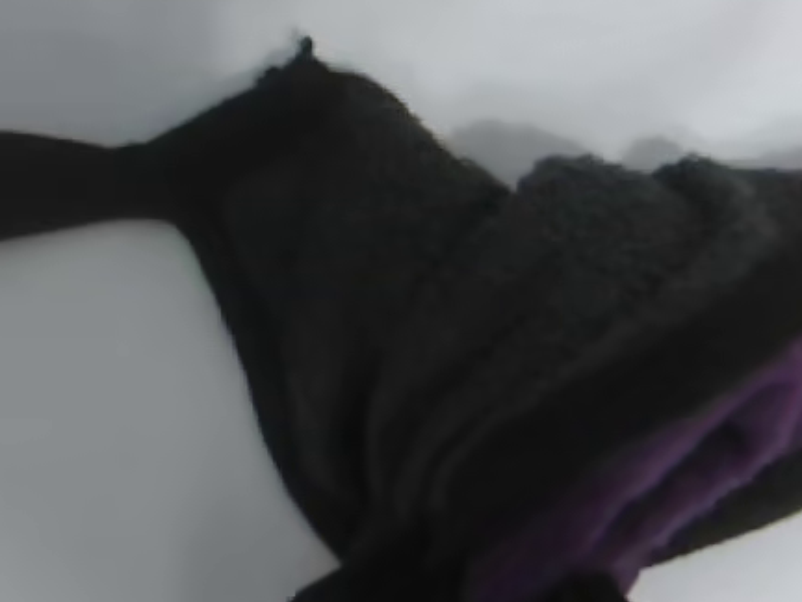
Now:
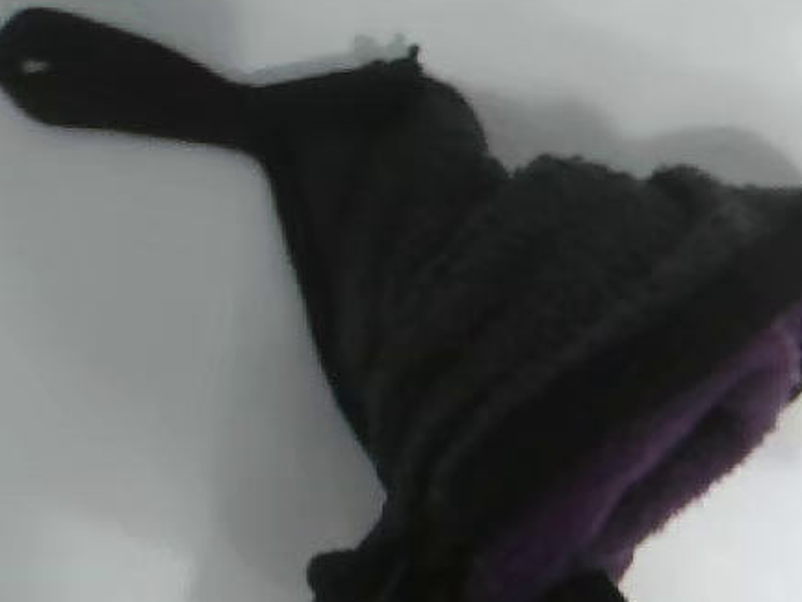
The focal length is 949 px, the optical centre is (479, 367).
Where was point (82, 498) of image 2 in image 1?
out of view
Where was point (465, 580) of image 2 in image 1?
on the gripper
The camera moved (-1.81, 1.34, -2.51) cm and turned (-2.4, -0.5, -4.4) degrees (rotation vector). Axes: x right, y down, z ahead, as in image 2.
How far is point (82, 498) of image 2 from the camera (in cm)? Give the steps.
Match in image 1: out of view, so can't triangulate
Depth by eye ≈ 16.1 cm
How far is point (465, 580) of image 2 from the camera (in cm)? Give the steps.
Match in image 1: it moves with the camera, so can't triangulate
Depth by eye ≈ 10.5 cm
